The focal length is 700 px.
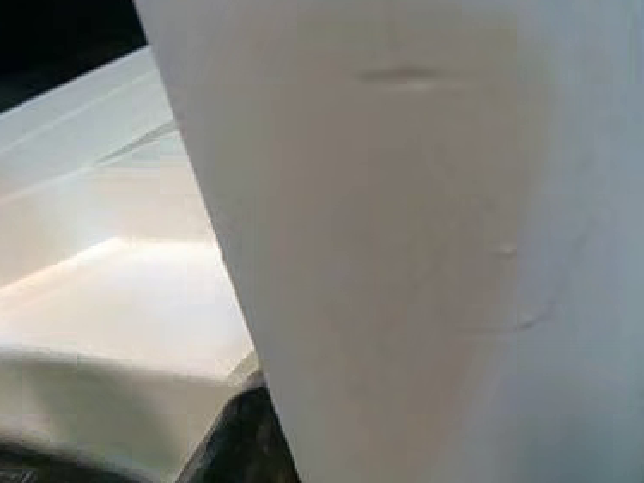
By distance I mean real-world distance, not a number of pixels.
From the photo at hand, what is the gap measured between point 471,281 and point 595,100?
0.016m

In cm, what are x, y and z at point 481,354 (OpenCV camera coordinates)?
(1.2, 0.9, 5.1)

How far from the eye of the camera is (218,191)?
0.057 meters

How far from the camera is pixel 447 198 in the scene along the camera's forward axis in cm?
4.9

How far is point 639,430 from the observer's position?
58 mm

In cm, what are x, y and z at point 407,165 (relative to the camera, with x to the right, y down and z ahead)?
(0.6, -0.5, 4.9)

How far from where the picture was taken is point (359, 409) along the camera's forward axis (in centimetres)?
5.5

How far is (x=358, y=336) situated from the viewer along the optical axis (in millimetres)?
53

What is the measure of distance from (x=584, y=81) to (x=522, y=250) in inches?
0.52

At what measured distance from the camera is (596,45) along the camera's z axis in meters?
0.050

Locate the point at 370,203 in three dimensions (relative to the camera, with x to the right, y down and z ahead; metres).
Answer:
(0.004, -0.003, 0.050)

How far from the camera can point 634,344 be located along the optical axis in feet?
0.180

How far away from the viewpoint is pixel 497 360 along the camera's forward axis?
5.2 centimetres

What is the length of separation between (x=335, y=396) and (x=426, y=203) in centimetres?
1.7

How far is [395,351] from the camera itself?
5.2 centimetres
